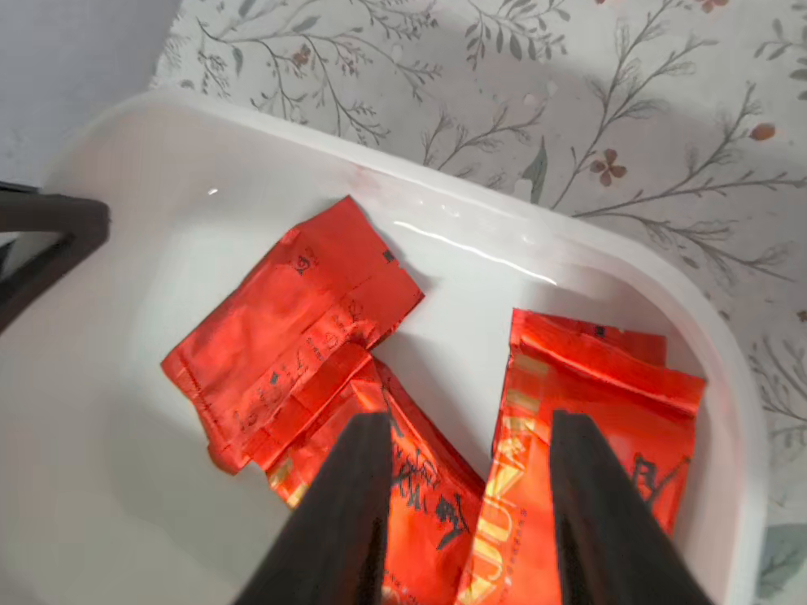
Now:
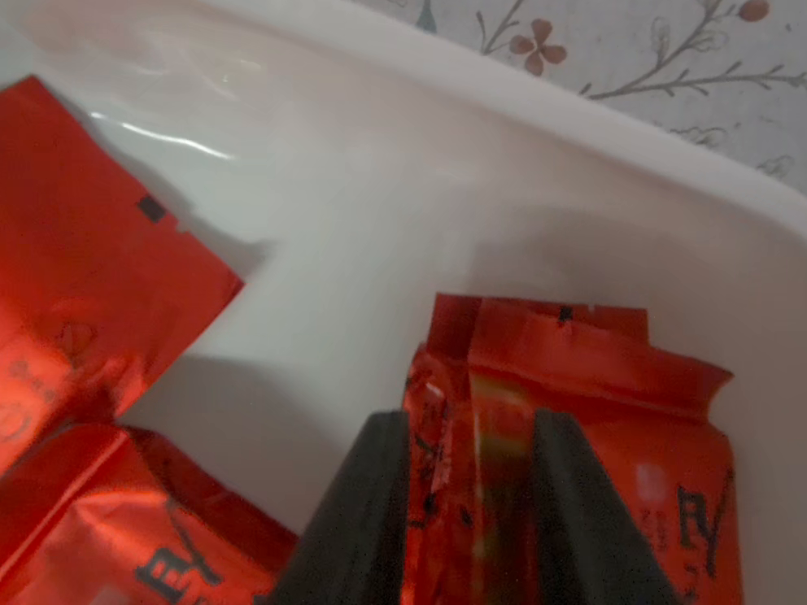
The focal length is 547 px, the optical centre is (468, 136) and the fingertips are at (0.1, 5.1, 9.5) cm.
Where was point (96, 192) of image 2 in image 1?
[367, 246]
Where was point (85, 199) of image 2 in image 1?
[358, 251]
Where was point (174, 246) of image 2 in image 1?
[396, 274]
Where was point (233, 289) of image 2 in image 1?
[419, 297]
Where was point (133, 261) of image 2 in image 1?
[379, 279]
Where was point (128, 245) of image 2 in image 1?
[377, 271]
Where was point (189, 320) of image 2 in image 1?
[399, 310]
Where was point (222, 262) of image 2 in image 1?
[415, 284]
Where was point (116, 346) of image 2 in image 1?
[370, 316]
